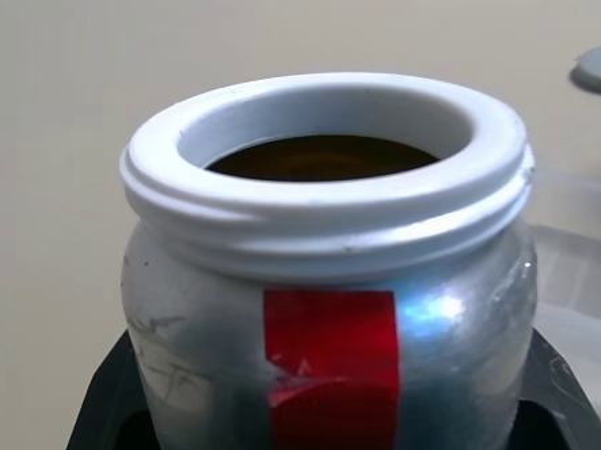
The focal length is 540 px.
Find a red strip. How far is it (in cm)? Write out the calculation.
Position in the image: (333, 340)
Edge pixels: (272, 391), (398, 391)
Size in the image = 398 − 272 = 126 px
Real size ≈ 1.4 cm
Distance = focal length × real size / size in the image = 540 × 1.4 / 126 = 6.0 cm
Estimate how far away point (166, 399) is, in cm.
7.2
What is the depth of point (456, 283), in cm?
6.4
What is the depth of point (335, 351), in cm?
6.0
